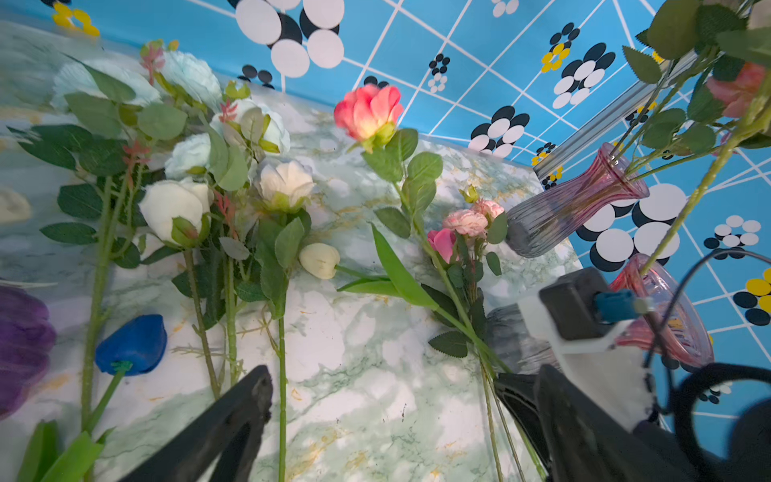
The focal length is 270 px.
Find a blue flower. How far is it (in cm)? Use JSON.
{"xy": [133, 344], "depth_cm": 20.1}
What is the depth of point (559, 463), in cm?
8.1
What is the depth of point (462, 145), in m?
0.690
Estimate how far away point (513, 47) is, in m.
0.498
